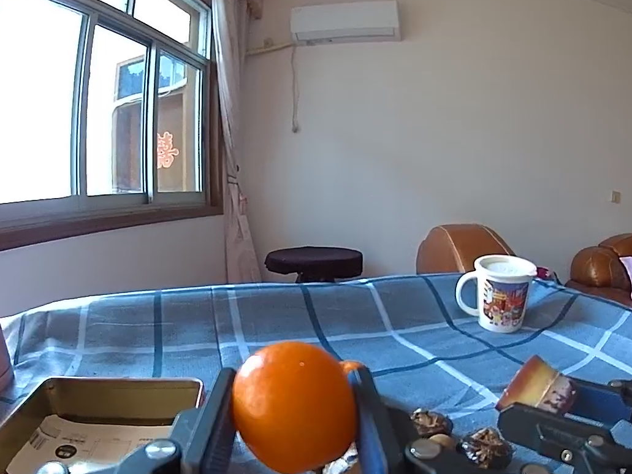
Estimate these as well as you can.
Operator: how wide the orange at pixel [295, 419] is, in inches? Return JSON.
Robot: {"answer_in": 1.3}
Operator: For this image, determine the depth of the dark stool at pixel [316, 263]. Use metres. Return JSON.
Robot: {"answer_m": 2.176}
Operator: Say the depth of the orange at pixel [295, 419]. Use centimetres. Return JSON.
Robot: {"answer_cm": 9.2}
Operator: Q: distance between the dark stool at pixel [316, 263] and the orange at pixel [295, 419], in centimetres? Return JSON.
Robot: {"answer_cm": 209.4}
